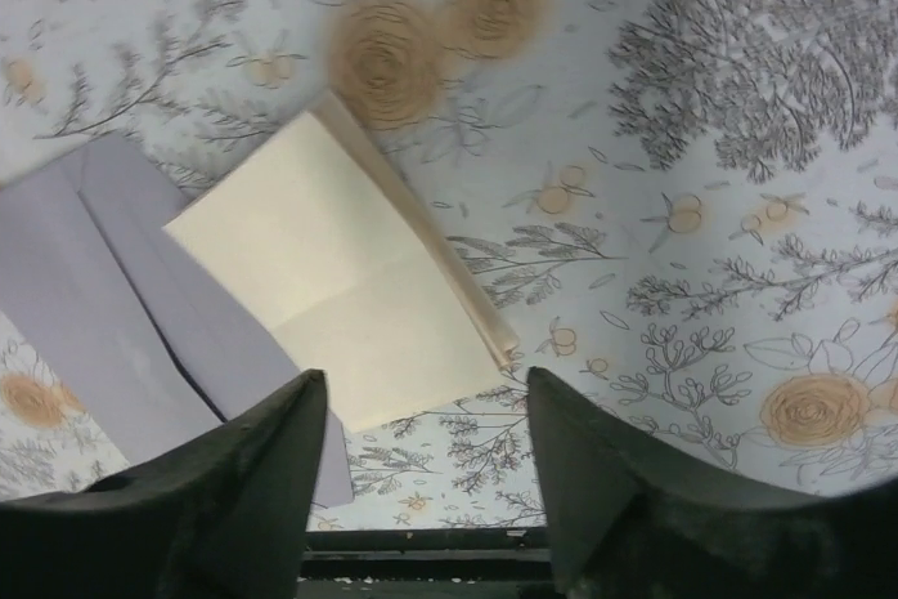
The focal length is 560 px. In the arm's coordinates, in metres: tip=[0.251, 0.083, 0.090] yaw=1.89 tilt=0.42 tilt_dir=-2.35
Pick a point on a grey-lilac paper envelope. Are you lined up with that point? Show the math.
Grey-lilac paper envelope: at (61, 242)
Where the gripper would land: (472, 252)
Offset right in the picture ≈ -0.195 m
Offset up in the picture ≈ -0.008 m
Picture right, in the arm's axes = (cos(yaw), sin(yaw)) = (cos(1.89), sin(1.89)) = (-0.314, 0.949)
Picture up, in the arm's axes = (-sin(yaw), cos(yaw)) = (-0.949, -0.314)
Move = offset right × picture right + offset up × picture up = -0.195 × (-0.314, 0.949) + (-0.008) × (-0.949, -0.314) = (0.069, -0.183) m
Target = tip + move = (0.251, 0.083) + (0.069, -0.183) = (0.320, -0.100) m
Distance to move = √(0.069² + (-0.183)²) = 0.196 m
Lined up (within 0.02 m)? 0.196 ≥ 0.02, so no
